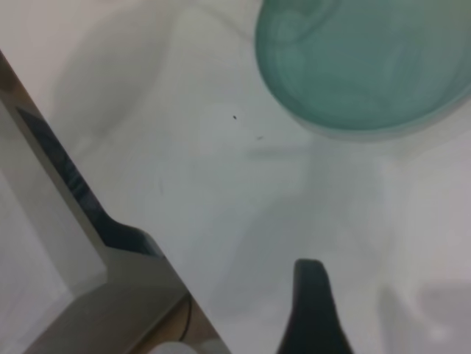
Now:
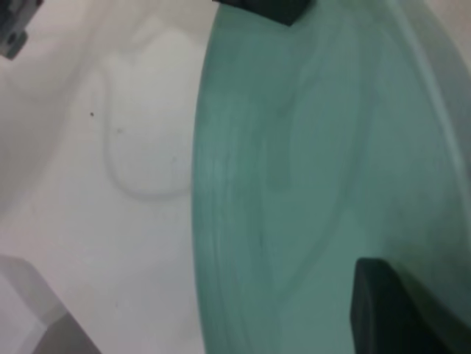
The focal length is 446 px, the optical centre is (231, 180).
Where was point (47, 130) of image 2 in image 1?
[185, 127]
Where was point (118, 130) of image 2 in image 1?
[259, 143]
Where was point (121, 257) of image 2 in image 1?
[246, 253]
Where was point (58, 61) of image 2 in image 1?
[205, 69]
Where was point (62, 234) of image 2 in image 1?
[188, 222]
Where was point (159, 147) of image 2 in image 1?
[299, 165]
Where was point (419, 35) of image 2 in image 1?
out of view
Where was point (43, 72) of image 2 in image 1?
[188, 76]
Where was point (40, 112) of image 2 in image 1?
[179, 110]
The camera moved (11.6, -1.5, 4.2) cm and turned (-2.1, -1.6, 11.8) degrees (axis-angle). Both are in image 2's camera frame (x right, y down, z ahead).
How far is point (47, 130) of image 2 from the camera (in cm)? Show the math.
In image 1: (185, 127)
Lens distortion: small
Without the rotation = (185, 127) rotated by (2.1, 1.6, -11.8) degrees = (186, 120)
Parallax in x = 186 - 47 = 139 px
Pixels from centre = 186 - 231 = -45 px
Depth = (focal length * move right - pixels from centre * move ahead) / parallax = (446 * 11.6 - (-45) * 4.2) / 139 = (5173.6 - (-189)) / 139 = 5362.6 / 139 = 38.6 cm
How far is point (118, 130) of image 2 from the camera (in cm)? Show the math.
In image 1: (259, 143)
Lens distortion: small
Without the rotation = (259, 143) rotated by (2.1, 1.6, -11.8) degrees = (262, 120)
Parallax in x = 262 - 118 = 144 px
Pixels from centre = 262 - 231 = 31 px
Depth = (focal length * move right - pixels from centre * move ahead) / parallax = (446 * 11.6 - 31 * 4.2) / 144 = (5173.6 - 130.2) / 144 = 5043.4 / 144 = 35.0 cm
